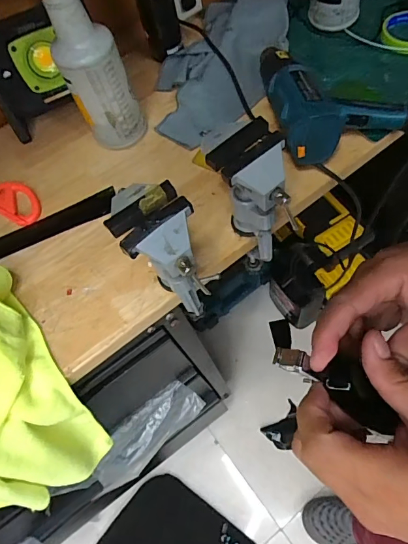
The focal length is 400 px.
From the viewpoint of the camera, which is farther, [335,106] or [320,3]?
[320,3]

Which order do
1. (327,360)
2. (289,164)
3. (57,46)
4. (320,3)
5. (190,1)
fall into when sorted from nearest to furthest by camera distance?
(327,360) → (57,46) → (289,164) → (320,3) → (190,1)

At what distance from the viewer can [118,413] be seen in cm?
73.7

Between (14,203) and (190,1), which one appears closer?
(14,203)

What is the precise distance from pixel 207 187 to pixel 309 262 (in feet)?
2.284

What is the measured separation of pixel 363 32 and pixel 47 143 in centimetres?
55.8

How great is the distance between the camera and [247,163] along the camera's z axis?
0.407 m

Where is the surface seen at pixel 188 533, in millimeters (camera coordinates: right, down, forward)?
(-39, 715, 1102)

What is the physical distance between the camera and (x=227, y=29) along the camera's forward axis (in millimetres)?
707

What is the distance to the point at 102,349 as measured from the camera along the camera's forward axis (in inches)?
20.19

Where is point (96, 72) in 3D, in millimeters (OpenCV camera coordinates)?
(-136, -257, 526)

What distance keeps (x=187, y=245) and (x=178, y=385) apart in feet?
1.433

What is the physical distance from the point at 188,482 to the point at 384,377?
1.083m

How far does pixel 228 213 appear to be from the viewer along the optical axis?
554 millimetres

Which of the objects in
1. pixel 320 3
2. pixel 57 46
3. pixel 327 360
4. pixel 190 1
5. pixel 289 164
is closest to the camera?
pixel 327 360

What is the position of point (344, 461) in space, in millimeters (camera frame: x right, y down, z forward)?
(68, 91, 189)

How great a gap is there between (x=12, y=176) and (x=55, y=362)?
32.3 cm

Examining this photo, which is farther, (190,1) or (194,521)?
(194,521)

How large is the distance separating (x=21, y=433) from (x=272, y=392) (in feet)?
2.876

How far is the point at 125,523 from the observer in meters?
1.124

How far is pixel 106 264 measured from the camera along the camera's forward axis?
0.555m

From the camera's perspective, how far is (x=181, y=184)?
60.6cm

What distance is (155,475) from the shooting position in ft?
3.791
